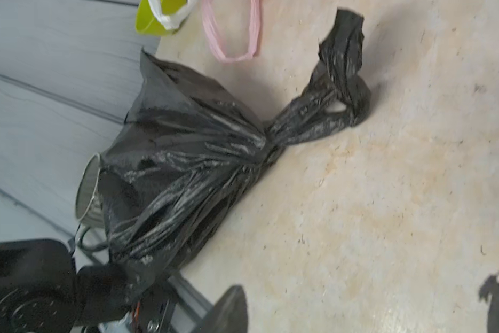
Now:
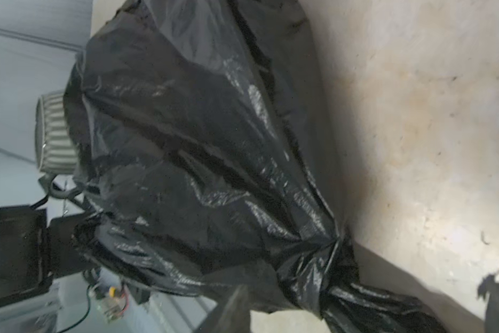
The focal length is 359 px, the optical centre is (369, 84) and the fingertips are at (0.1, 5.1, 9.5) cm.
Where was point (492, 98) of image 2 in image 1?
[486, 154]
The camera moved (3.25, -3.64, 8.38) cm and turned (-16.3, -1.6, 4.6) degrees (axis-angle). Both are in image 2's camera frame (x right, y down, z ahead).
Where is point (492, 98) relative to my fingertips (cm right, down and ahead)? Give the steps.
In image 1: (486, 154)
Lens distortion: small, but non-square pixels can throw off triangulation
Estimated depth ≈ 15.1 cm
Right of the camera = (x - centre x) × depth / focal length = (492 - 369) × 15.1 / 359 = 5.2 cm
Down from the camera = (y - centre y) × depth / focal length = (98 - 84) × 15.1 / 359 = 0.6 cm
Offset = (right, down, depth) - fingertips = (5.2, 0.6, 15.1) - (0.1, 5.1, 9.5) = (5.1, -4.5, 5.6) cm
Would closing now pinch that exact spot? no
